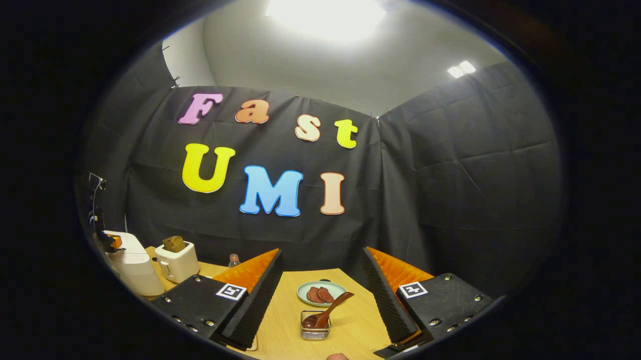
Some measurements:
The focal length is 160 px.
[request] Relative to the camera, is the spot at (x=355, y=88) nearer than the spot at (x=369, y=222)?
A: No
B: Yes
[reply] A
[request] I need to know which of the spot at (x=271, y=137) and the spot at (x=355, y=152) is farther from the camera.
A: the spot at (x=271, y=137)
B: the spot at (x=355, y=152)
[reply] B
[request] I'm trying to figure out if the spot at (x=425, y=216) or the spot at (x=377, y=187) is closer to the camera. Which?
A: the spot at (x=425, y=216)
B: the spot at (x=377, y=187)
[reply] A
[request] How far does the spot at (x=217, y=105) lie from the point of view of this shot?
A: 0.856 m
B: 0.195 m
C: 0.093 m
D: 0.409 m
[reply] A
